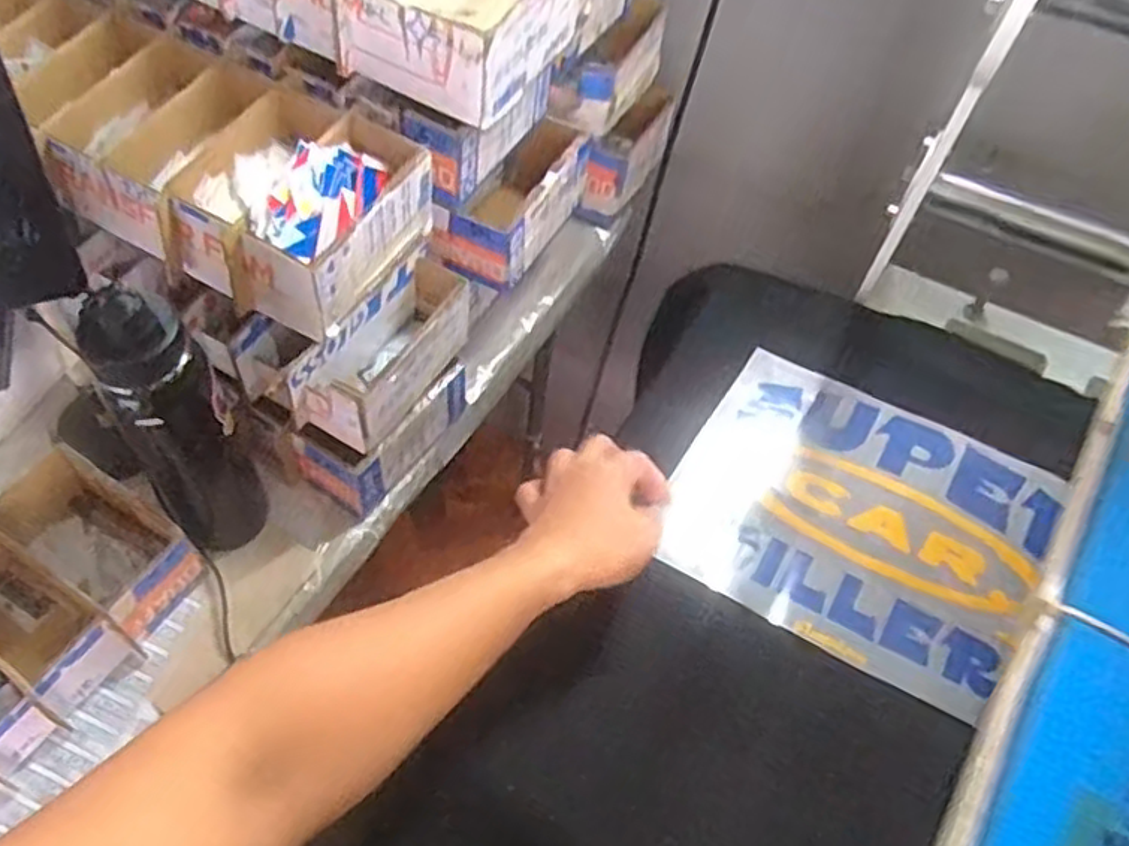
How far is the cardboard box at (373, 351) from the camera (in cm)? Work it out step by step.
Edge pixels: (455, 272), (300, 427)
Real size ~ 18.5 cm
Apparent size = sqrt((455 - 300)**2 + (427 - 272)**2) = 219 px
Focal length ~ 850 px
Distance = focal length * real size / apparent size = 850 * 18.5 / 219 = 71.8 cm
